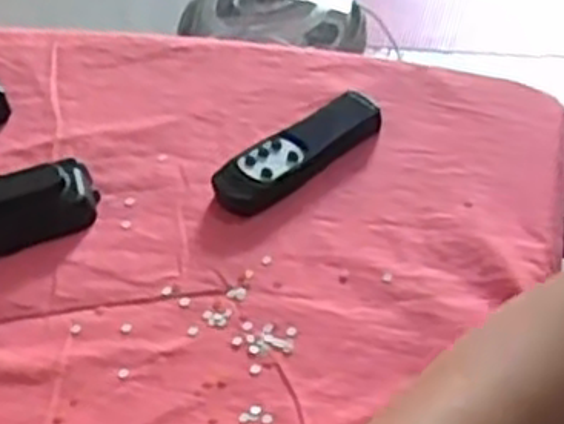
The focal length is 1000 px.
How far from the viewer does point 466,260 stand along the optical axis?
541mm

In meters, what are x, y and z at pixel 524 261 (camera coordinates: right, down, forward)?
(0.132, 0.027, 0.538)

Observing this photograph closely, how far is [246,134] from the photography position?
2.108ft

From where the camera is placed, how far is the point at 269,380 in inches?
19.74

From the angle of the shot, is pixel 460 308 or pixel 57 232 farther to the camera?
pixel 57 232

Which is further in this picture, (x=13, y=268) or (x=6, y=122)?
(x=6, y=122)

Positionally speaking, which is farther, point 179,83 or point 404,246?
point 179,83

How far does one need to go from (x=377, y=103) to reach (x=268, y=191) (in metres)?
0.106

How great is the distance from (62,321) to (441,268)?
20.9 centimetres

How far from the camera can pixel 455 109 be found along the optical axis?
2.073 ft

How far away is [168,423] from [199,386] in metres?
0.025

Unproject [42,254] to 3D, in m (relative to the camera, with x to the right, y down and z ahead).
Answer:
(-0.139, 0.025, 0.585)

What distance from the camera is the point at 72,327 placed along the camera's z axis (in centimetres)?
54.4

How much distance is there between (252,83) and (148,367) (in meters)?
0.236

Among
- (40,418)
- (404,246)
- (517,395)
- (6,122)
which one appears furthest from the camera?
(6,122)

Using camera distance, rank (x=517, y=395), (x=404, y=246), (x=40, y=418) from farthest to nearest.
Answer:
(x=404, y=246), (x=40, y=418), (x=517, y=395)

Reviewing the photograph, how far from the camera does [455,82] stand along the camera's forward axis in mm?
650

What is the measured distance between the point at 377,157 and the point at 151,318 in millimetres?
172

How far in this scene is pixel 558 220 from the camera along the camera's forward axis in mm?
568

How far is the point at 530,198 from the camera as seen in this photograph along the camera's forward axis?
22.45 inches

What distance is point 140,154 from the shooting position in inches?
25.12

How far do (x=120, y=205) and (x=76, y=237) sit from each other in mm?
35

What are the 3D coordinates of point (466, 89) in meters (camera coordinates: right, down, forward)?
(0.119, -0.079, 0.642)
